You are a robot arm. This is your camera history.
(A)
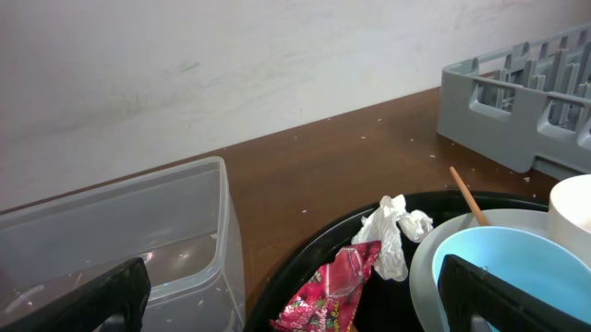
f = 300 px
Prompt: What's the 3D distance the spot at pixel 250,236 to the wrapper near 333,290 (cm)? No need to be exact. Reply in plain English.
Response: About 14 centimetres, straight-line.

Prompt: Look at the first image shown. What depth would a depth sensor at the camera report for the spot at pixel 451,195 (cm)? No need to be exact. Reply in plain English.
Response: Roughly 33 centimetres from the viewpoint.

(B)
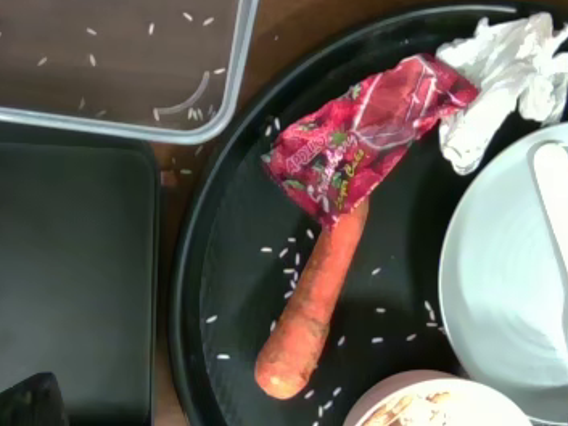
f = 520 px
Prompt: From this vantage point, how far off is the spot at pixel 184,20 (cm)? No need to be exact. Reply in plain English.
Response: Roughly 30 centimetres.

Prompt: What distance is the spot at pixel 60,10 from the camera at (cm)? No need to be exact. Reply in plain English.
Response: 30 centimetres, roughly.

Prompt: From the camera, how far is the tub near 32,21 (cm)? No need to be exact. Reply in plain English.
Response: About 30 centimetres from the camera.

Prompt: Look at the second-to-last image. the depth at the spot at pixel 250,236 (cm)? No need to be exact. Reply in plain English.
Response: Its depth is about 38 centimetres.

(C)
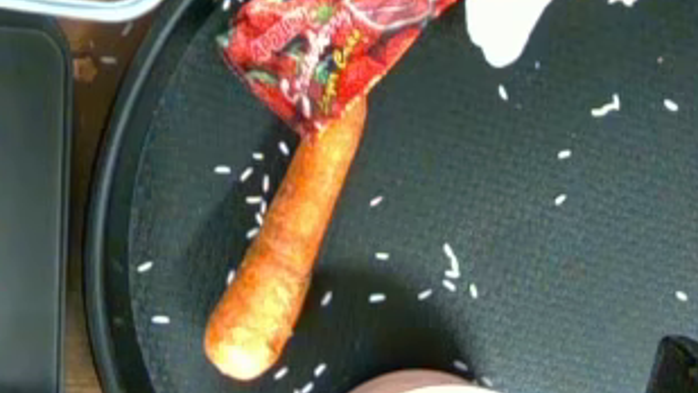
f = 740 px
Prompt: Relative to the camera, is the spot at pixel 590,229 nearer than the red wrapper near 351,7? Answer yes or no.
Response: no

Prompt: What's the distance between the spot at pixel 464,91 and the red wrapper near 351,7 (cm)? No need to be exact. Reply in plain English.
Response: I get 6 centimetres.

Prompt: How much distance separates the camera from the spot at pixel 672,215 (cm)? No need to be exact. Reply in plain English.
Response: Somewhere near 35 centimetres.

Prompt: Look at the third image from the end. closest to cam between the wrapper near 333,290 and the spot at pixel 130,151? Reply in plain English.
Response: The wrapper near 333,290 is the nearer one.

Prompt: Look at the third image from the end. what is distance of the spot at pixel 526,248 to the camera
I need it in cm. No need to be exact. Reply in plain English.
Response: It's roughly 18 centimetres from the lens.

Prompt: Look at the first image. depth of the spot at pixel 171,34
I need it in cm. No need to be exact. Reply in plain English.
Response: Roughly 52 centimetres from the viewpoint.

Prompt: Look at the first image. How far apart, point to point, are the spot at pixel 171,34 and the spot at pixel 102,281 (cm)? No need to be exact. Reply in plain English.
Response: About 54 centimetres apart.

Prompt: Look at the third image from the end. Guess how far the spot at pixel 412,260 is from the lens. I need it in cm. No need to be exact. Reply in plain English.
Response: Close to 29 centimetres.

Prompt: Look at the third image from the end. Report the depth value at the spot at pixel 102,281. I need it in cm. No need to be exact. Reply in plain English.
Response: 7 centimetres or so.

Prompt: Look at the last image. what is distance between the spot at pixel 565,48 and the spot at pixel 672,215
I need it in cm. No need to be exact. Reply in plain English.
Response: 9 centimetres or so.

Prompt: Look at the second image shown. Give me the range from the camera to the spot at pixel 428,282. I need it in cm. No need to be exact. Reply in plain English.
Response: It's about 32 centimetres away.

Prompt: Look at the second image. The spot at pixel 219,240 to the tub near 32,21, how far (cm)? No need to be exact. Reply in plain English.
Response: It comes to 16 centimetres.

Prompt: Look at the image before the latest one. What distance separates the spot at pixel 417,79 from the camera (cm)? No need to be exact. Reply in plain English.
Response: The depth is 30 centimetres.

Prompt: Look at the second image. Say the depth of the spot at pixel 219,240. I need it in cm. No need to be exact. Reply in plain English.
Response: I'd estimate 31 centimetres.

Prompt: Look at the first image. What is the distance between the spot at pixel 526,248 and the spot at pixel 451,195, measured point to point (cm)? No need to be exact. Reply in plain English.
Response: It's about 15 centimetres.

